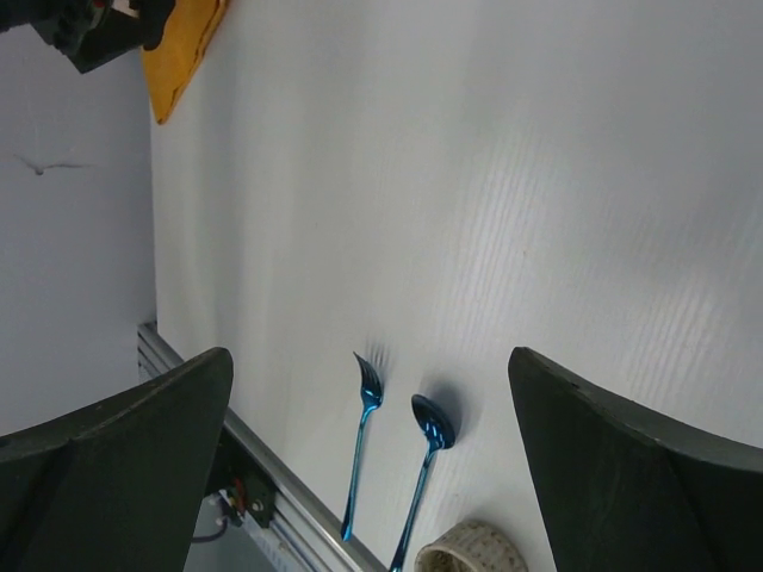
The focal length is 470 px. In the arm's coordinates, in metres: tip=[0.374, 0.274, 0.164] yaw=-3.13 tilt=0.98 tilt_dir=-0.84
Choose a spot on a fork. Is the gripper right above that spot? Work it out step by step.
Fork: pixel (371, 387)
Going straight down, the gripper lands at: (560, 291)
Offset right in the picture ≈ -0.145 m
Offset up in the picture ≈ -0.100 m
Picture right, in the arm's axes = (cos(yaw), sin(yaw)) = (cos(-3.13), sin(-3.13)) = (-1.000, -0.012)
Picture up, in the arm's axes = (-sin(yaw), cos(yaw)) = (0.012, -1.000)
Move = offset right · picture right + offset up · picture up = -0.145 · (-1.000, -0.012) + (-0.100) · (0.012, -1.000) = (0.144, 0.102) m
Goal = tip + move = (0.374, 0.274) + (0.144, 0.102) = (0.518, 0.376) m
Length of the move = √(0.144² + 0.102²) = 0.176 m
Lined up (within 0.02 m)? 0.176 ≥ 0.02, so no
